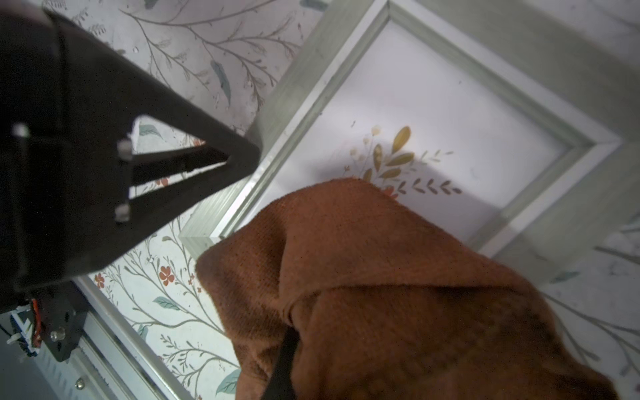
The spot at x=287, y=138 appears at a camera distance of 5.6 inches.
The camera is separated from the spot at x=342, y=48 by 5.1 inches.
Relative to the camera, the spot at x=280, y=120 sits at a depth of 5.7 inches.
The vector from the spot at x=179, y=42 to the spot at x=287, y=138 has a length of 4.8 inches.
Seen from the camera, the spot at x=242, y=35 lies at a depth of 6.0 inches.
